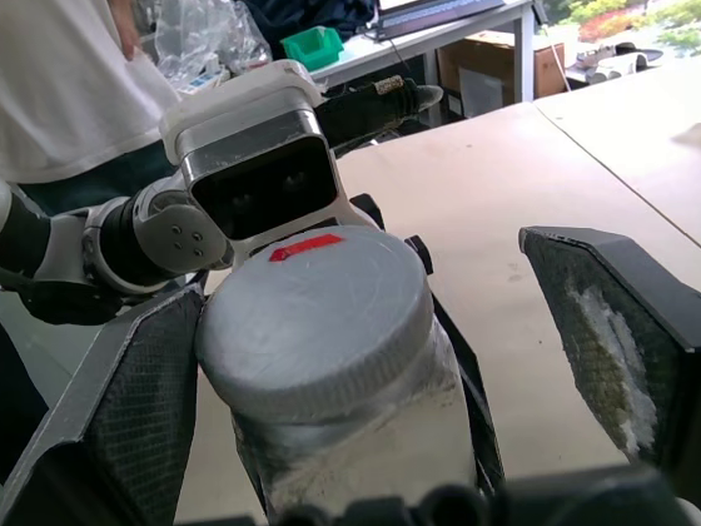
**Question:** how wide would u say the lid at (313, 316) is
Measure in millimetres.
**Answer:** 44 millimetres

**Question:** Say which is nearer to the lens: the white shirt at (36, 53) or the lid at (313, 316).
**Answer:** The lid

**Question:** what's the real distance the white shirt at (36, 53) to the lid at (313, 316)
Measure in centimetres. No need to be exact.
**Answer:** 109 centimetres

